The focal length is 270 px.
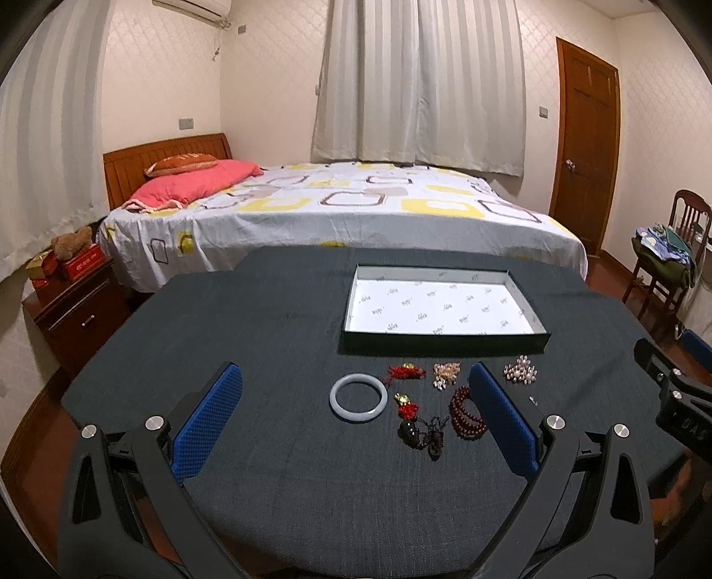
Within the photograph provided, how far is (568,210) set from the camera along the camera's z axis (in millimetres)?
1855

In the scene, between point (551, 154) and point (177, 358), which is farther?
point (551, 154)

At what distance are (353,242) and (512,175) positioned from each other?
1.780 meters

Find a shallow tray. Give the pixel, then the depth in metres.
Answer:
[445,341], 0.359 metres

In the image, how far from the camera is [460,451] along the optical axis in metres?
0.240

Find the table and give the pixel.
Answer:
[276, 321]

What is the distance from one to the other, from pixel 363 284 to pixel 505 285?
30.1 cm

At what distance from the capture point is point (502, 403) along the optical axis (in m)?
0.077

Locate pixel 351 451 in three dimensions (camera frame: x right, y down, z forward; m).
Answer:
(-0.005, 0.170, 0.249)

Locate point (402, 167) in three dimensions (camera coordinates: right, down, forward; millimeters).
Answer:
(324, -852, 1805)

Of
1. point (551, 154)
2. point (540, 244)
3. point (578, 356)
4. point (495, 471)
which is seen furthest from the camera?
point (551, 154)

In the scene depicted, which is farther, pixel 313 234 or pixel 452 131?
pixel 452 131

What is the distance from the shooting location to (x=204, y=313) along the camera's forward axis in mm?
455

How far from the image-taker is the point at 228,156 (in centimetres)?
201.7

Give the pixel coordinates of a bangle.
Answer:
(358,397)

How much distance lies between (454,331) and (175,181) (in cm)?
139.2

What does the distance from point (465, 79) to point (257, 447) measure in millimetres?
2272

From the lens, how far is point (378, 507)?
19.3cm

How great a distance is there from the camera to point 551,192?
183.7cm

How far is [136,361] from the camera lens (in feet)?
1.091
